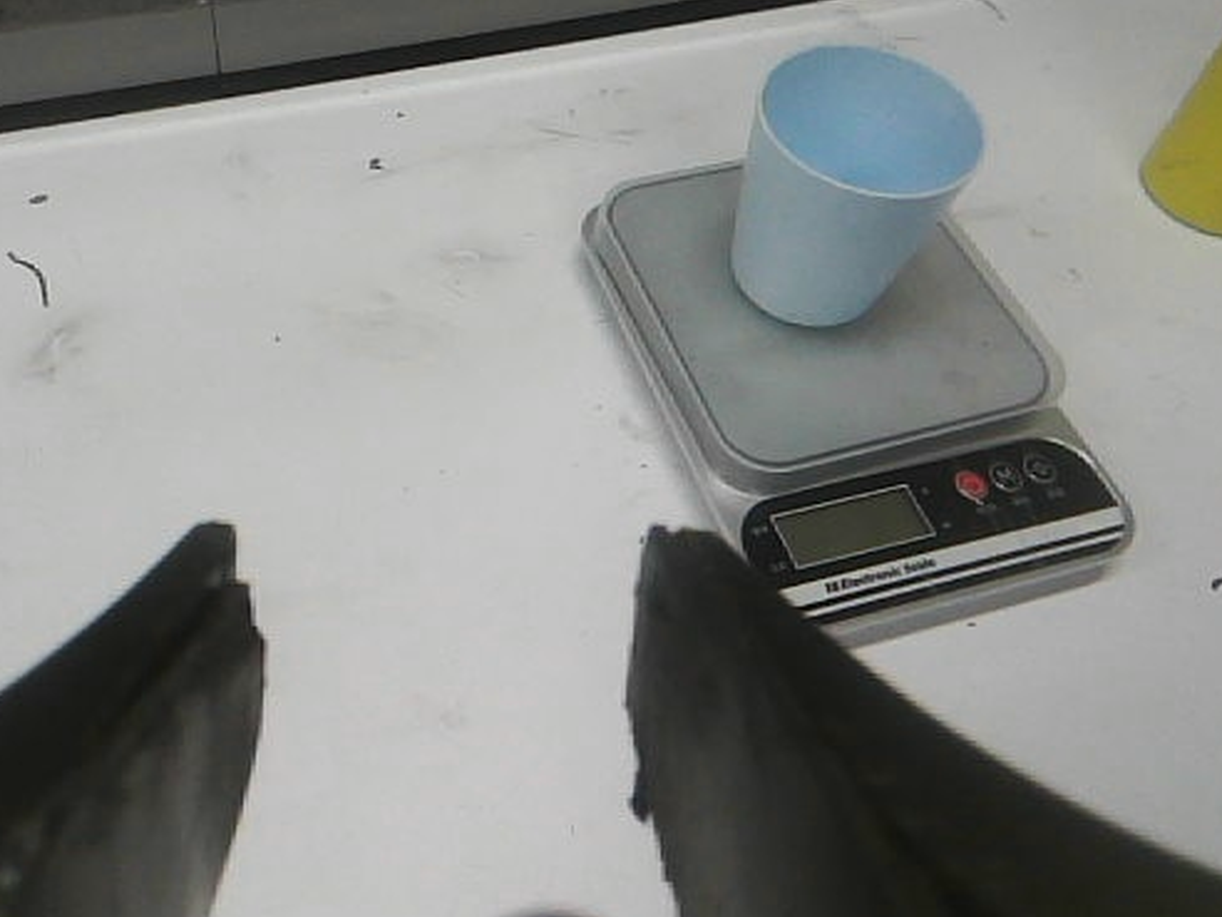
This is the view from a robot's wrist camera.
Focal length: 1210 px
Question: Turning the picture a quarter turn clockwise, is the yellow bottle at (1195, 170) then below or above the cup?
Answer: below

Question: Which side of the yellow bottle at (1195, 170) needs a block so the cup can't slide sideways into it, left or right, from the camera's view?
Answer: left

